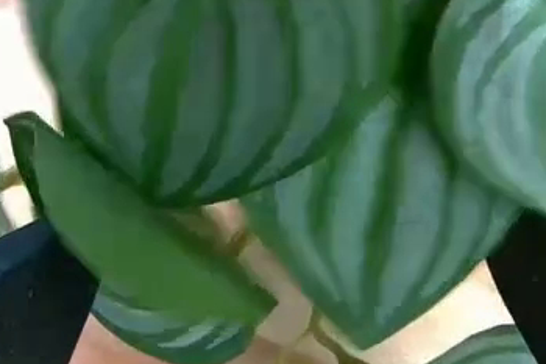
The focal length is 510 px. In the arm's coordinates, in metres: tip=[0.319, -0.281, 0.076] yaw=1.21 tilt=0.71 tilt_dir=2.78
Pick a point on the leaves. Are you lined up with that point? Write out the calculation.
Leaves: pixel (219, 44)
Going straight down, the gripper lands at: (310, 222)
Offset right in the picture ≈ -0.016 m
Offset up in the picture ≈ 0.014 m
Picture right, in the arm's axes = (cos(yaw), sin(yaw)) = (cos(1.21), sin(1.21)) = (0.353, 0.936)
Picture up, in the arm's axes = (-sin(yaw), cos(yaw)) = (-0.936, 0.353)
Move = offset right × picture right + offset up × picture up = -0.016 × (0.353, 0.936) + 0.014 × (-0.936, 0.353) = (-0.019, -0.010) m
Target = tip + move = (0.319, -0.281) + (-0.019, -0.010) = (0.300, -0.291) m
Distance to move = √((-0.019)² + (-0.010)²) = 0.021 m
Lined up (within 0.02 m)? 0.021 ≥ 0.02, so no
